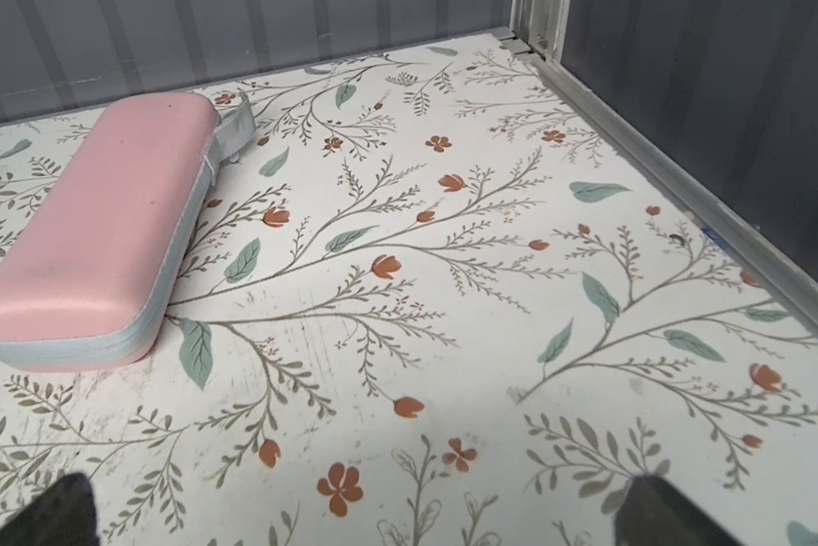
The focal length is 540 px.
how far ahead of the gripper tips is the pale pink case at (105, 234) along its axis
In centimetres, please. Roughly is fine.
15 cm ahead.
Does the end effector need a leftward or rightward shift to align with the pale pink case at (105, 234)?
Left for the pale pink case at (105, 234).
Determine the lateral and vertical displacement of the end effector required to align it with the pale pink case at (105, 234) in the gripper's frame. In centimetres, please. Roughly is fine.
Go 12 cm left and 4 cm down.
